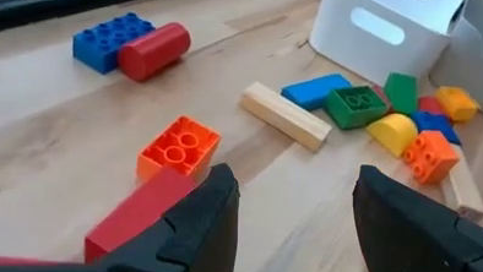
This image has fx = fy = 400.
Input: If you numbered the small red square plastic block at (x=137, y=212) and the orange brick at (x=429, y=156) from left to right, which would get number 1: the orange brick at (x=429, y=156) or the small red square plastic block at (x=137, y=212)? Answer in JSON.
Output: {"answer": "the small red square plastic block"}
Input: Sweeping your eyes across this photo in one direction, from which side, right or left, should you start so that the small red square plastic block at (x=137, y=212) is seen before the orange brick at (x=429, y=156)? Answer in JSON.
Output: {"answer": "left"}
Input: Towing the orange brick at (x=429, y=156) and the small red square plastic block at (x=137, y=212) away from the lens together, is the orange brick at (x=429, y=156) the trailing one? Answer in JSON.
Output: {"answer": "no"}
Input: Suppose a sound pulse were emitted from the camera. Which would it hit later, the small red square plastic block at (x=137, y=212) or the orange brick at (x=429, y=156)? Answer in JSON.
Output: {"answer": "the orange brick"}
